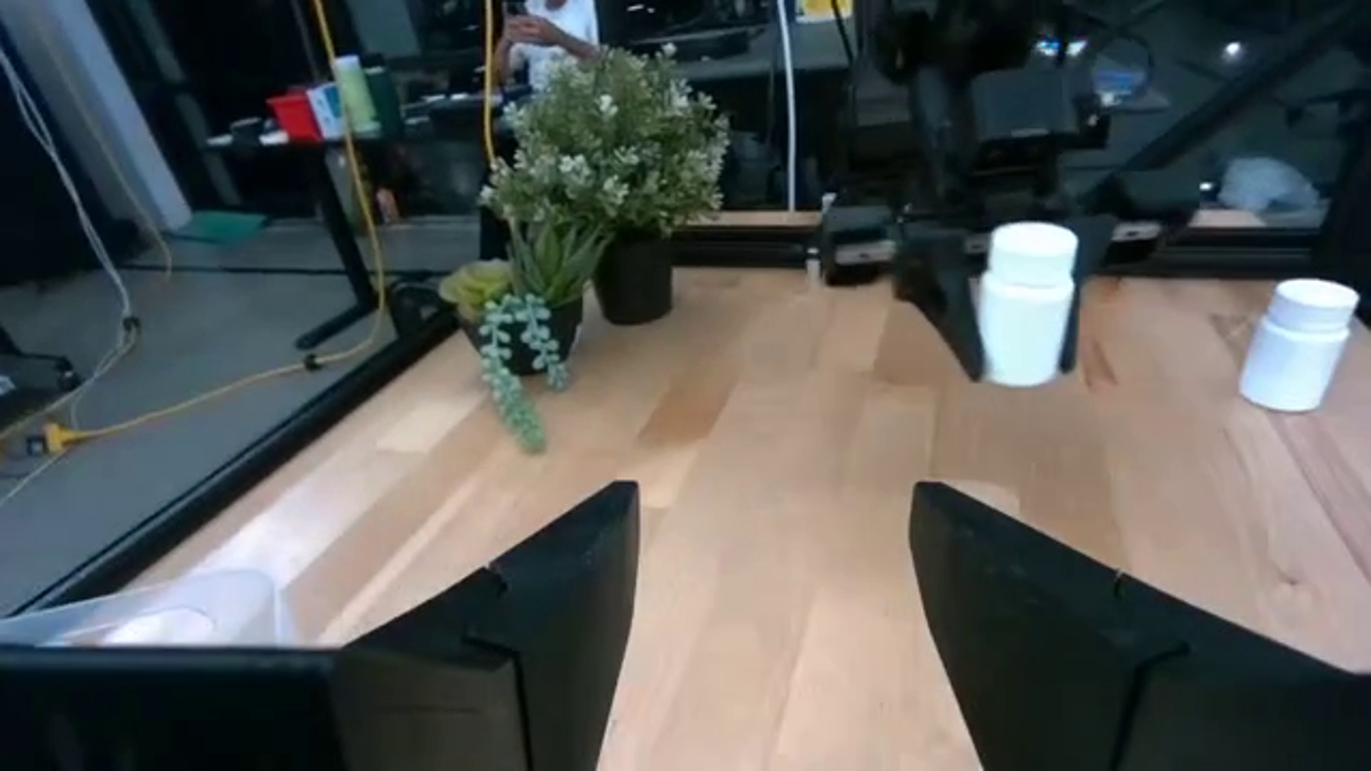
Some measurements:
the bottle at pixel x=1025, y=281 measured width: 4.1cm
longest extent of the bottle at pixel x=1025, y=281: 7.8cm
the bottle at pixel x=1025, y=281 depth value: 31.5cm
